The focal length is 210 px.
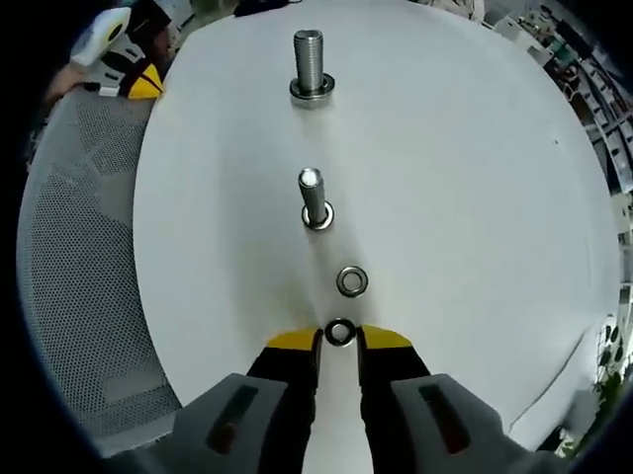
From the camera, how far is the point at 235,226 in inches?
5.20

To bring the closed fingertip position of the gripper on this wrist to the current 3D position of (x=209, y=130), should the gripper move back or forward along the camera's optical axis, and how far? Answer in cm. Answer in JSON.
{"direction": "forward", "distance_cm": 1.9}

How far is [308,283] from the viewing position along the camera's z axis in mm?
126

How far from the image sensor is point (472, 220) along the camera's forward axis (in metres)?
0.135

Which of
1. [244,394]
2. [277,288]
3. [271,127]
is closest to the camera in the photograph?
[244,394]

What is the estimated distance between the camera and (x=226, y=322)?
12.1 centimetres

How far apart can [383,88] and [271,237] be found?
169 mm

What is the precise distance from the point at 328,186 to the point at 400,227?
2.17 inches

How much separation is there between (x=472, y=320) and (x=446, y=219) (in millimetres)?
81

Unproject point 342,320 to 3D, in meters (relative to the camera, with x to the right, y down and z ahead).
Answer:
(0.009, 0.052, 0.122)

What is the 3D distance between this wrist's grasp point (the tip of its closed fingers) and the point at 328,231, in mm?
60

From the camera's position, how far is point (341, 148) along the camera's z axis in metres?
0.143

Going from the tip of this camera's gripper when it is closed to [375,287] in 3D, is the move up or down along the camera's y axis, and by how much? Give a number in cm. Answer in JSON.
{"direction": "up", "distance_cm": 2.3}

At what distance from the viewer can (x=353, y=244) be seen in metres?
0.131

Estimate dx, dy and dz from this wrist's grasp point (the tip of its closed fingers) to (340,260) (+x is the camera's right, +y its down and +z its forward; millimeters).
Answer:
(-3, -41, 1)

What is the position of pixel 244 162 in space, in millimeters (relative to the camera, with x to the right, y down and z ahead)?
(-62, -56, 140)

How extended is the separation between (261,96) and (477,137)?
0.211m

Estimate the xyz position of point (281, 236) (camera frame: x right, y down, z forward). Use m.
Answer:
(-0.029, 0.000, 0.131)

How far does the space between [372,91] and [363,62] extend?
0.055 meters

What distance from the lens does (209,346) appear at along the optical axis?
0.117 meters

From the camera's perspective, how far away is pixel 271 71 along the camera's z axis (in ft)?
0.527

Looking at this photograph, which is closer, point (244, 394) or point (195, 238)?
point (244, 394)

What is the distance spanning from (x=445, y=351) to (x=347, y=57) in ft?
0.960

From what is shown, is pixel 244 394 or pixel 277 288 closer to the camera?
pixel 244 394

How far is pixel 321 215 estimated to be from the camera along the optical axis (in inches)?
4.48

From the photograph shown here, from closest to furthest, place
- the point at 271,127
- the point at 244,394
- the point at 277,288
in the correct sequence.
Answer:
the point at 244,394
the point at 277,288
the point at 271,127
